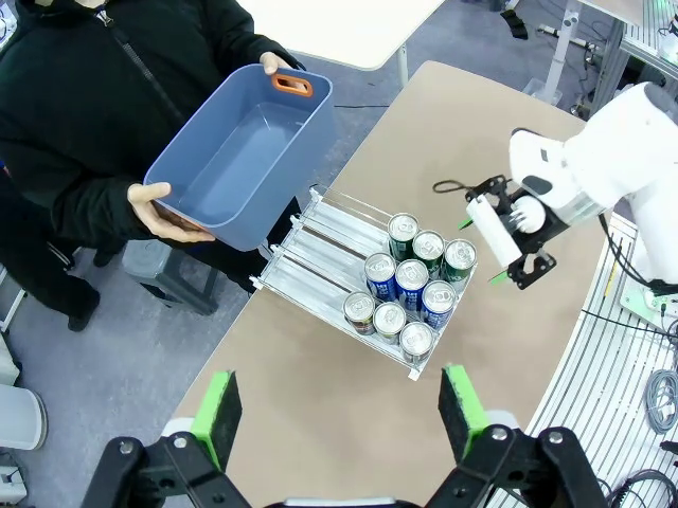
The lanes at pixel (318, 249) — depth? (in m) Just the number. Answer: 0.784
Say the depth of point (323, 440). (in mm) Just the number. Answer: 643
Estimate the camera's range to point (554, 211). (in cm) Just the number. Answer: 36.3
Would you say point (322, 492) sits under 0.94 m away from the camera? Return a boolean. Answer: true
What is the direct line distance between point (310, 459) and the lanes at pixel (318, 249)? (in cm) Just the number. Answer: 41.8
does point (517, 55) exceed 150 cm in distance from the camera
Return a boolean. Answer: true
